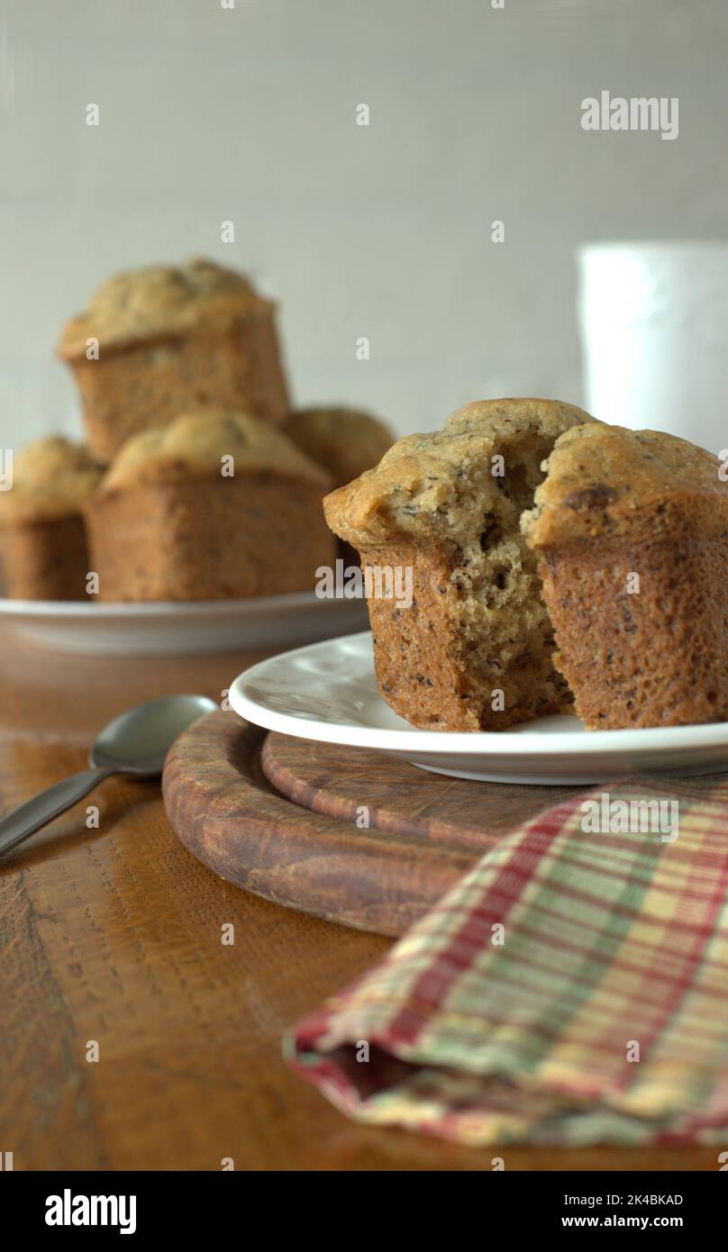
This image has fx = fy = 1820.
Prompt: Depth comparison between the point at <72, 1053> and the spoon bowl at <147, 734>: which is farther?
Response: the spoon bowl at <147, 734>

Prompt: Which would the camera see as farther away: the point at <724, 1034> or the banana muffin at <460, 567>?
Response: the banana muffin at <460, 567>

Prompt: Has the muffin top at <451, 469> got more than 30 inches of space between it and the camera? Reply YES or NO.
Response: NO

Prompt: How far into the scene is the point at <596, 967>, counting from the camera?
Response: 10.9 inches

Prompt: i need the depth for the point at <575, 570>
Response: 14.0 inches

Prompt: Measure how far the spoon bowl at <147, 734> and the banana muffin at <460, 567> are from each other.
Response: 3.8 inches

